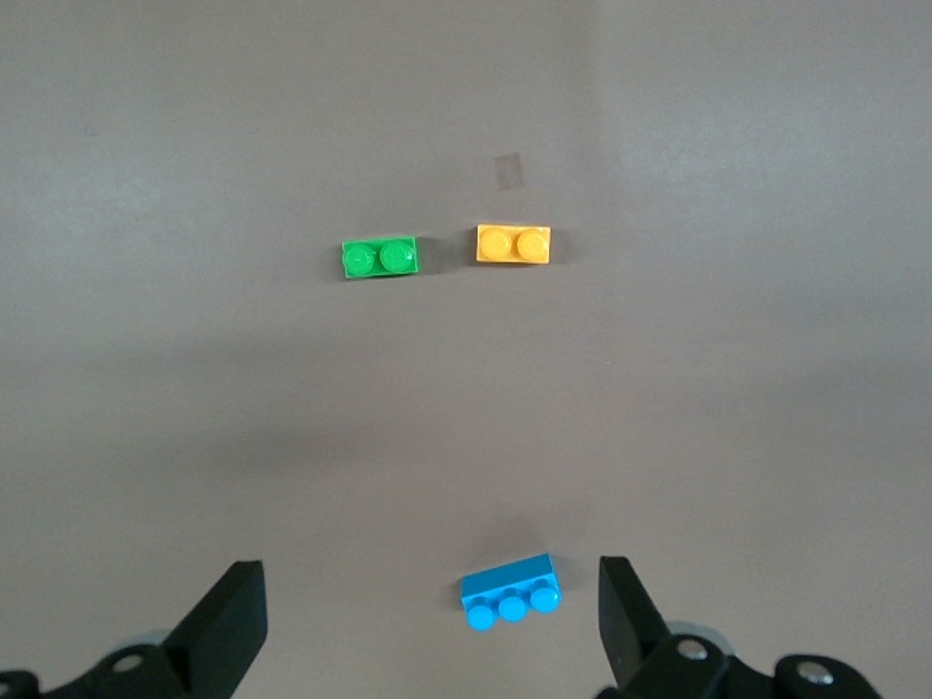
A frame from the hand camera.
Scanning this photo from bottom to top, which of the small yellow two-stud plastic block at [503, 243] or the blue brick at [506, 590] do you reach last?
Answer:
the small yellow two-stud plastic block
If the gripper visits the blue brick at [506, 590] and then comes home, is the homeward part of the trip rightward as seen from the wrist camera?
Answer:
no
